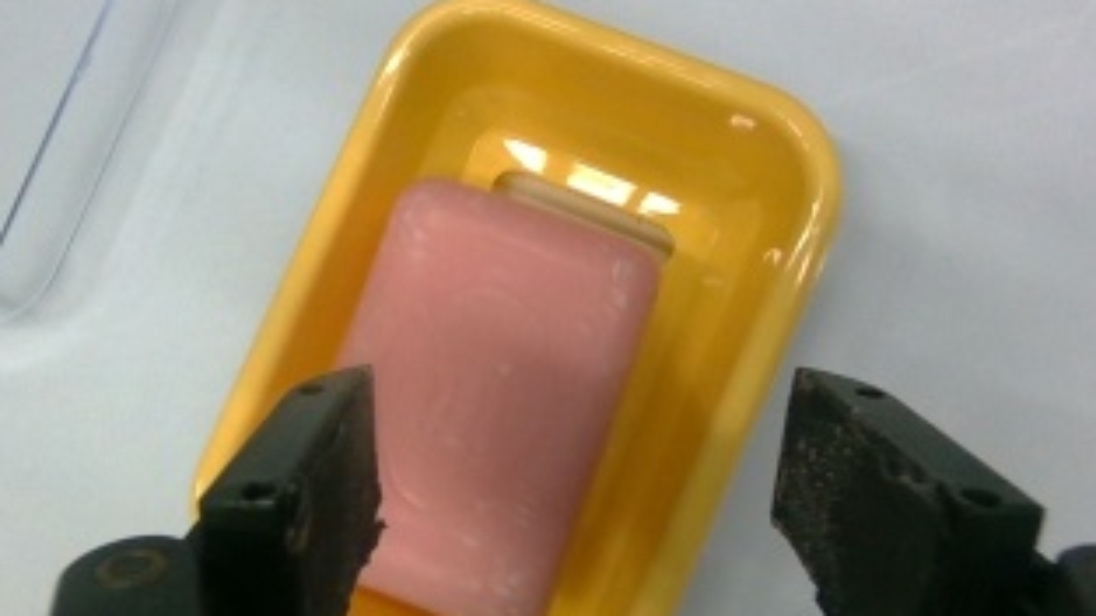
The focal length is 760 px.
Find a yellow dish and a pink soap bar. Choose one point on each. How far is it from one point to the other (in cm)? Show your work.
Yellow dish: pixel (768, 271), depth ≈ 14.5 cm
Pink soap bar: pixel (505, 400), depth ≈ 13.6 cm
Difference across the image ≈ 5.6 cm
Depth difference = 14.5 − 13.6 = 0.9 cm
Total distance = √(difference across the image² + depth difference²) = √(5.6² + 0.9²) = 5.7 cm
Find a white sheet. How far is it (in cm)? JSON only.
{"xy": [1055, 166], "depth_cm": 17.1}
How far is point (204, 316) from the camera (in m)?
0.186
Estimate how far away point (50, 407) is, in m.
0.188
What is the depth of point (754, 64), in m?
0.178
